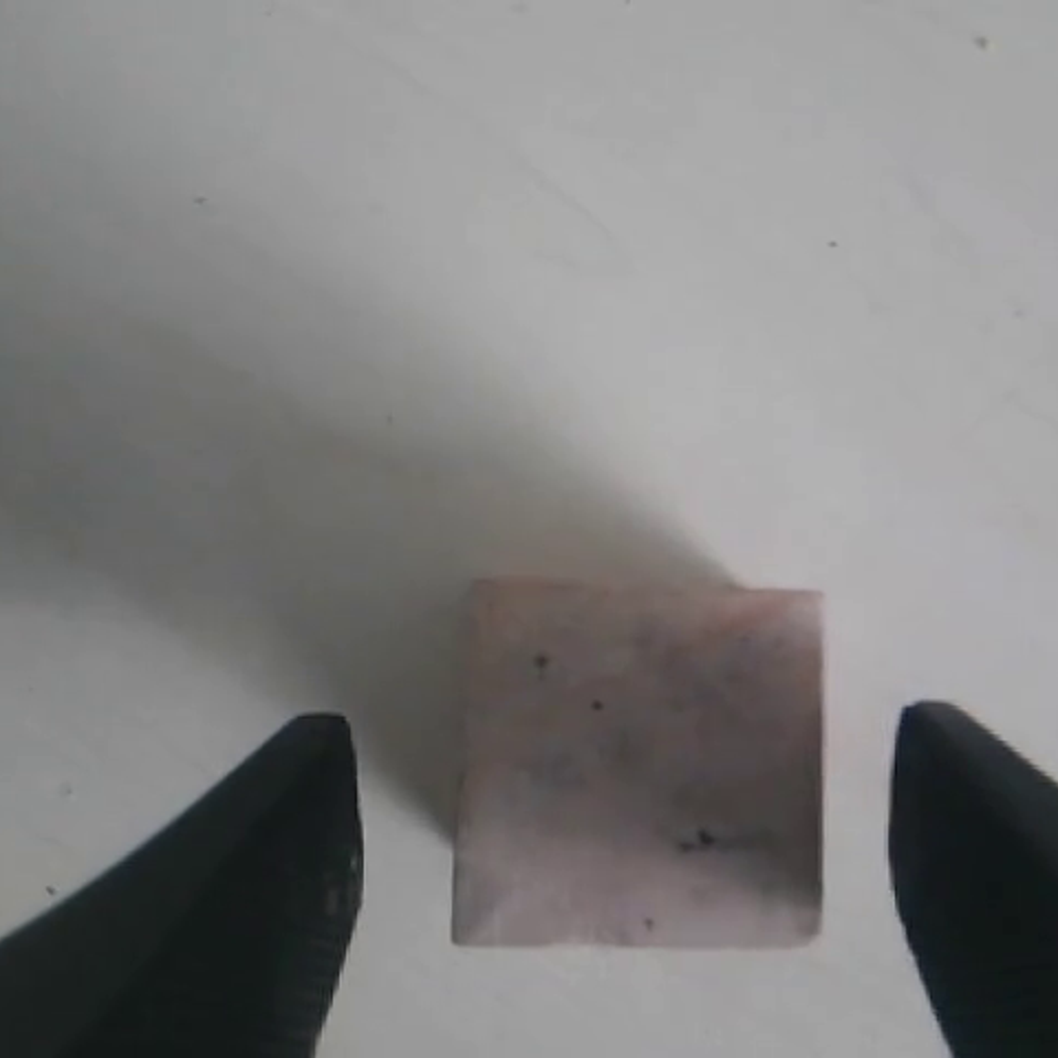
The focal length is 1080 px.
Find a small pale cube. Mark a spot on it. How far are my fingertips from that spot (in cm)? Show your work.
Where the fingertips would meet: at (625, 791), depth ≈ 12.0 cm
Small pale cube: at (642, 794), depth ≈ 11.8 cm
Forward = object depth - fingertip depth = 11.8 - 12.0 = -0.2 cm
Right of the fingertips ≈ 0.2 cm
Down from the fingertips ≈ 0.0 cm
Straight-line distance = √(forward² + right² + down²) = √((-0.2)² + 0.2² + 0.0²) = 0.3 cm
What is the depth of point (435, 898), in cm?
15.5
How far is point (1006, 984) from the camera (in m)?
0.091
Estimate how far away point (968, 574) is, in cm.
16.7
